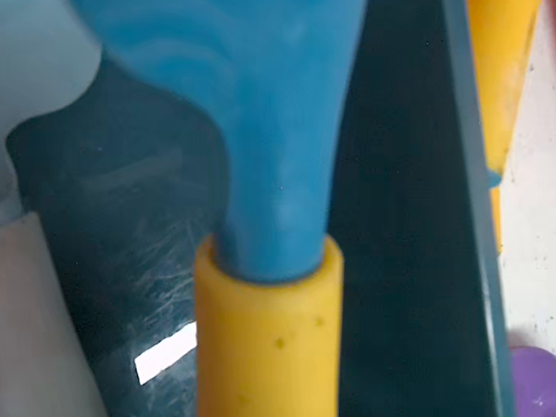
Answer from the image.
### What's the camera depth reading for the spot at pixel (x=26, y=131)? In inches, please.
4.3in

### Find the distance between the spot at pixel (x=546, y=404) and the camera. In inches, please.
8.6in

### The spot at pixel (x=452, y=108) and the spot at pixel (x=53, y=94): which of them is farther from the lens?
the spot at pixel (x=53, y=94)

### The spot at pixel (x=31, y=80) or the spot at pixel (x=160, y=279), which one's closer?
the spot at pixel (x=31, y=80)

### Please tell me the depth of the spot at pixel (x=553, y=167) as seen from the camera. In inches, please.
8.8in

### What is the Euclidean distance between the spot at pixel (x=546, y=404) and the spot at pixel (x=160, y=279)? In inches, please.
6.7in

